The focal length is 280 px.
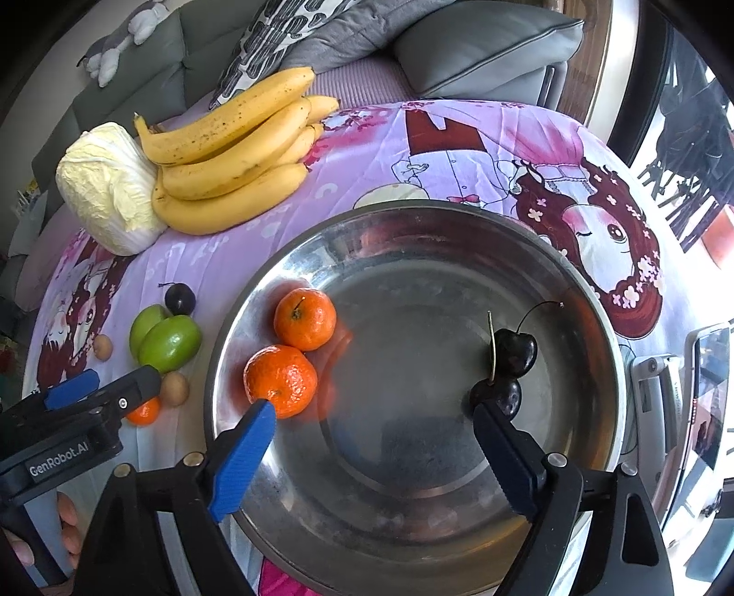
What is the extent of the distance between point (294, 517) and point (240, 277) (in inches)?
6.89

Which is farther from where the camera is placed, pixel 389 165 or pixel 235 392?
pixel 389 165

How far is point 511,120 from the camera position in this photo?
0.817ft

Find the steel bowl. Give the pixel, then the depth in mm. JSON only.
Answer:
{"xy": [610, 367], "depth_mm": 110}

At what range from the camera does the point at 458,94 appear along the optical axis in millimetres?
293

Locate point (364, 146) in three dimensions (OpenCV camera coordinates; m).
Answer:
(-0.008, -0.186, 0.253)

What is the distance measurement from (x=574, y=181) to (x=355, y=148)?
0.740 ft

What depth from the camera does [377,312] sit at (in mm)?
179

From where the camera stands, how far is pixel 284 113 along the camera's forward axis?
0.638ft

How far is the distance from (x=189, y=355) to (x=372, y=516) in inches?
6.50

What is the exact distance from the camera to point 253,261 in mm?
207

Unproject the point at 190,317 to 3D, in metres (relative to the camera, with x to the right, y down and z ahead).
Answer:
(-0.140, -0.004, 0.184)

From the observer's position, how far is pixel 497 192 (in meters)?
0.201

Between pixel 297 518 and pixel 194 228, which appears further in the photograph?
pixel 194 228

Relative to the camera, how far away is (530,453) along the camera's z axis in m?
0.068

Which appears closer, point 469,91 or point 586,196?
point 586,196

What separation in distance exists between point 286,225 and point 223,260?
0.064m

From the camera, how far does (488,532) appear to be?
11.4cm
